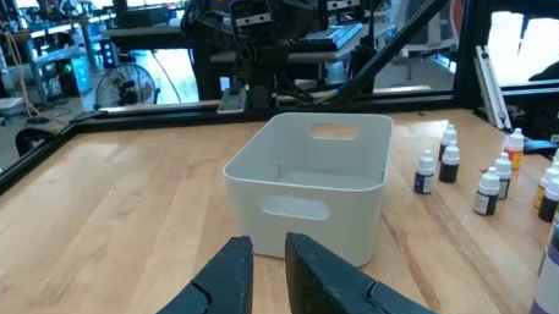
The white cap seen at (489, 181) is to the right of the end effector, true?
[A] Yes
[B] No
[A] Yes
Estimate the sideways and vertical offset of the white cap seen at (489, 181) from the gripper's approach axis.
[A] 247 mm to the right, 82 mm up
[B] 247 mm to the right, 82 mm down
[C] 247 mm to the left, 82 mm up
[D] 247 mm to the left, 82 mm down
[B] 247 mm to the right, 82 mm down
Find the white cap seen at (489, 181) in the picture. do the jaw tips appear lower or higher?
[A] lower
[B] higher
[A] lower
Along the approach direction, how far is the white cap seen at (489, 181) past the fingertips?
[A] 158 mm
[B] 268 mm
[B] 268 mm
